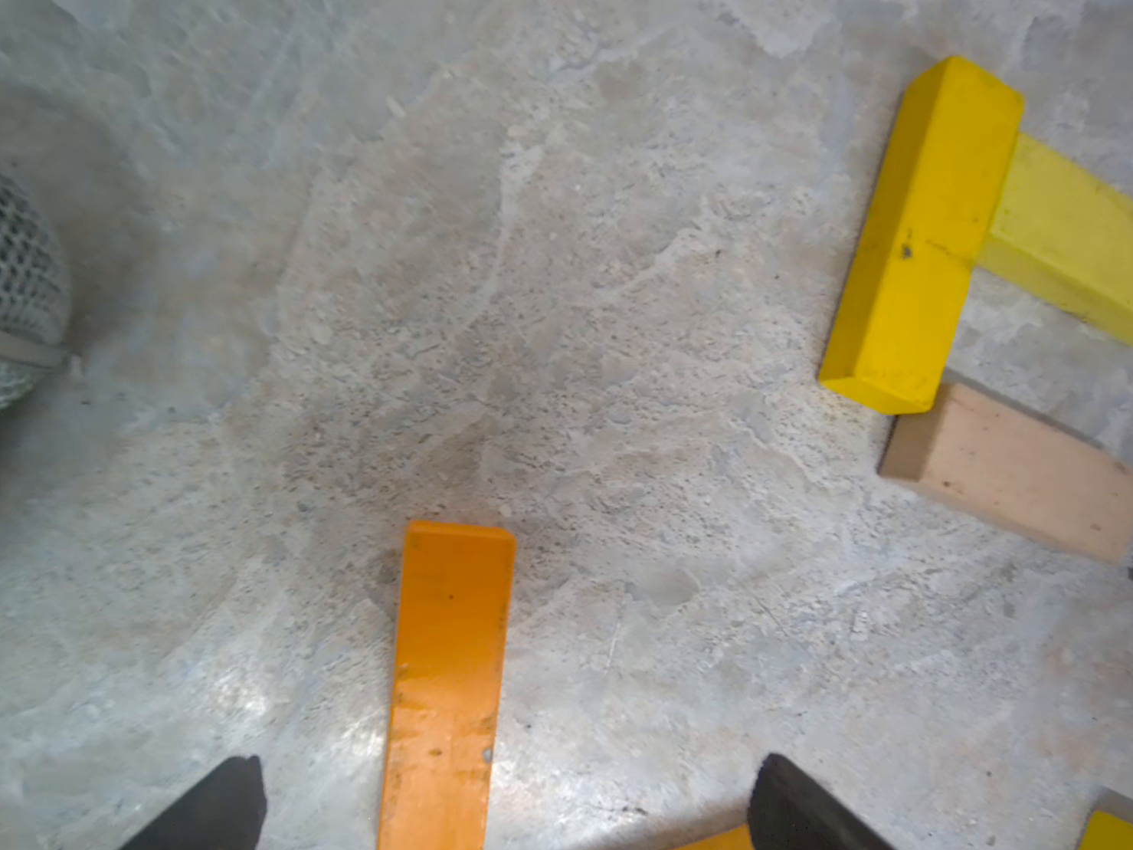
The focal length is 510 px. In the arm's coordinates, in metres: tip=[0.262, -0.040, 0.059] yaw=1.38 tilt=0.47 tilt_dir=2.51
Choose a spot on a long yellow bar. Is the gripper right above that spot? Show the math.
Long yellow bar: at (1080, 243)
Spot straight below the gripper: (475, 686)
Error right in the image ~ 0.186 m
Error up in the image ~ 0.115 m
Image right, in the arm's axes = (cos(yaw), sin(yaw)) = (cos(1.38), sin(1.38)) = (0.190, 0.982)
Image up, in the arm's axes = (-sin(yaw), cos(yaw)) = (-0.982, 0.190)
Move = error right * image right + error up * image up = 0.186 * (0.190, 0.982) + 0.115 * (-0.982, 0.190) = (-0.078, 0.205) m
Target = tip + move = (0.262, -0.040) + (-0.078, 0.205) = (0.184, 0.165) m
Length of the move = sqrt((-0.078)**2 + 0.205**2) = 0.219 m
Lined up (within 0.02 m)? 0.219 >= 0.02, so no
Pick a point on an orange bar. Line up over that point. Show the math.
Orange bar: at (457, 559)
Spot straight below the gripper: (475, 686)
Error right in the image ~ -0.004 m
Error up in the image ~ 0.031 m
Image right, in the arm's axes = (cos(yaw), sin(yaw)) = (cos(1.38), sin(1.38)) = (0.190, 0.982)
Image up, in the arm's axes = (-sin(yaw), cos(yaw)) = (-0.982, 0.190)
Move = error right * image right + error up * image up = -0.004 * (0.190, 0.982) + 0.031 * (-0.982, 0.190) = (-0.031, 0.002) m
Target = tip + move = (0.262, -0.040) + (-0.031, 0.002) = (0.231, -0.038) m
Length of the move = sqrt((-0.031)**2 + 0.002**2) = 0.031 m
Lined up before moving (within 0.02 m)? 0.031 >= 0.02, so no
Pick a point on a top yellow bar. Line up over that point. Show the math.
Top yellow bar: at (942, 176)
Spot straight below the gripper: (475, 686)
Error right in the image ~ 0.133 m
Error up in the image ~ 0.129 m
Image right, in the arm's axes = (cos(yaw), sin(yaw)) = (cos(1.38), sin(1.38)) = (0.190, 0.982)
Image up, in the arm's axes = (-sin(yaw), cos(yaw)) = (-0.982, 0.190)
Move = error right * image right + error up * image up = 0.133 * (0.190, 0.982) + 0.129 * (-0.982, 0.190) = (-0.101, 0.155) m
Target = tip + move = (0.262, -0.040) + (-0.101, 0.155) = (0.161, 0.115) m
Length of the move = sqrt((-0.101)**2 + 0.155**2) = 0.185 m
Lined up before moving (within 0.02 m)? 0.185 >= 0.02, so no
